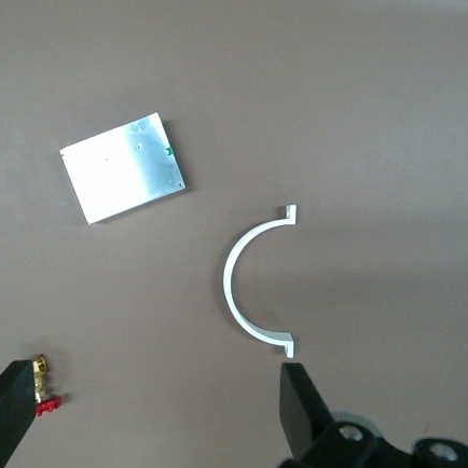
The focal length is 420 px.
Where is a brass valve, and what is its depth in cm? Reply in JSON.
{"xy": [43, 380], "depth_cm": 56.6}
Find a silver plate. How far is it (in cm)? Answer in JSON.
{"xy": [125, 168], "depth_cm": 51.5}
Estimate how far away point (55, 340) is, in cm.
56.9
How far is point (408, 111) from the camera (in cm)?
54.6
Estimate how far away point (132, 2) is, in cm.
53.9
